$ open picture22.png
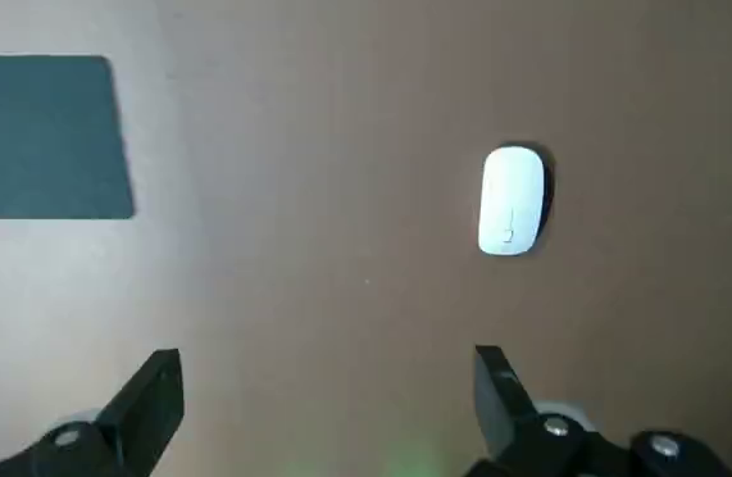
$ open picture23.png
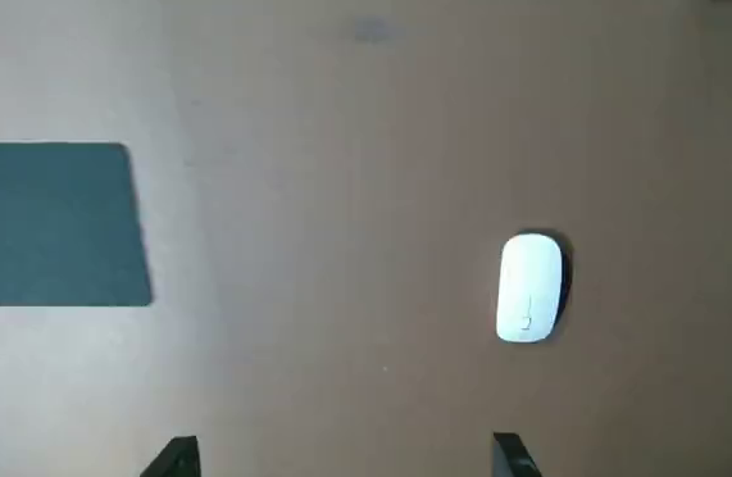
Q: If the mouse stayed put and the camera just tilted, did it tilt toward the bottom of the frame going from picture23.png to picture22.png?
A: yes
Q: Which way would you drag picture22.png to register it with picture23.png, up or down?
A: down
